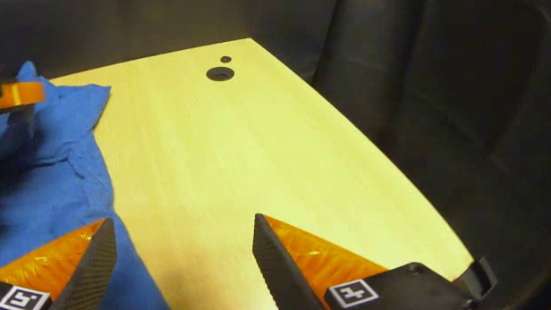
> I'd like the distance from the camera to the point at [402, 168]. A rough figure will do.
81 centimetres
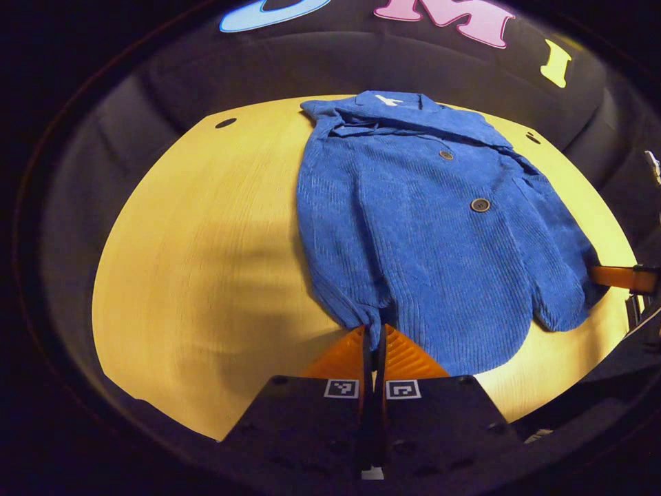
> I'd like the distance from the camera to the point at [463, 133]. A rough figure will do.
27 centimetres
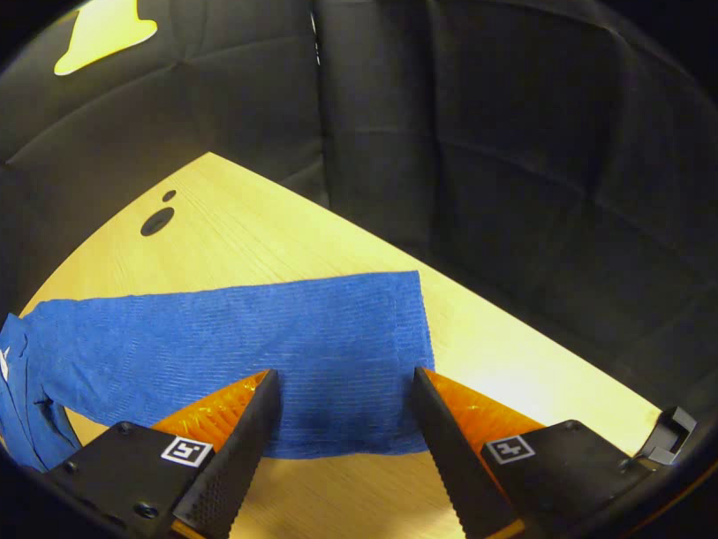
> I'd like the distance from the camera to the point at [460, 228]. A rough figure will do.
59 centimetres
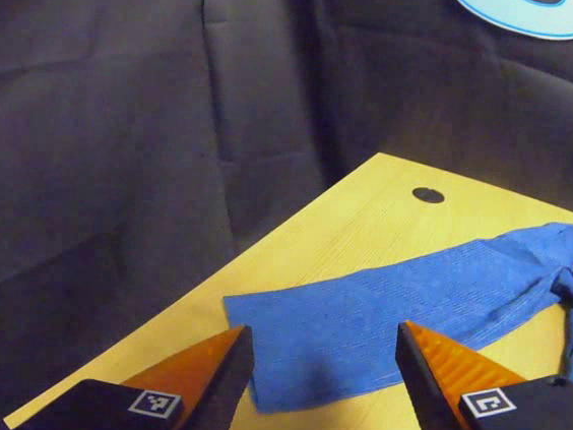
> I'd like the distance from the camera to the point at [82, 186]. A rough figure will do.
50 centimetres
